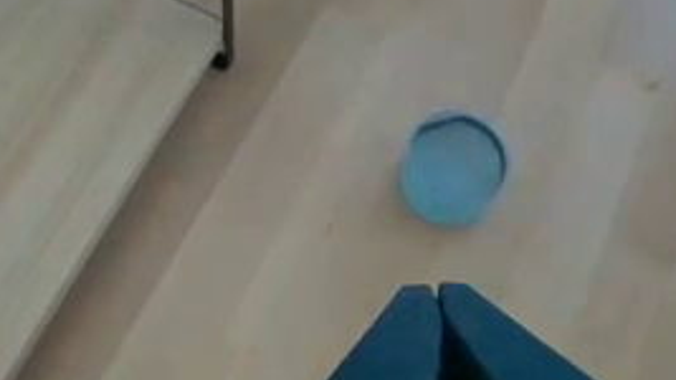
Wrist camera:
Q: Say how far the spot at pixel (619, 214) is from the spot at pixel (277, 297). Report lengths in m.
A: 0.229 m
Q: Say how far the spot at pixel (654, 363) is from the spot at pixel (31, 257). Report lengths in m.
A: 0.367 m
Q: Say how far the spot at pixel (173, 122) is from the spot at pixel (444, 353). Report lengths in m.
A: 0.457 m
Q: Identify whichever of the spot at pixel (277, 297) and the spot at pixel (444, 353) lies farther from the camera.
A: the spot at pixel (277, 297)
Q: Tell me the distance from the viewpoint to the spot at pixel (173, 122). Report lengths in m.
A: 0.524 m
Q: Depth estimate for the spot at pixel (619, 214), please. Report lengths in m.
A: 0.533 m
Q: Tell me the distance from the camera to the spot at pixel (31, 257). Report lengths in m.
A: 0.436 m
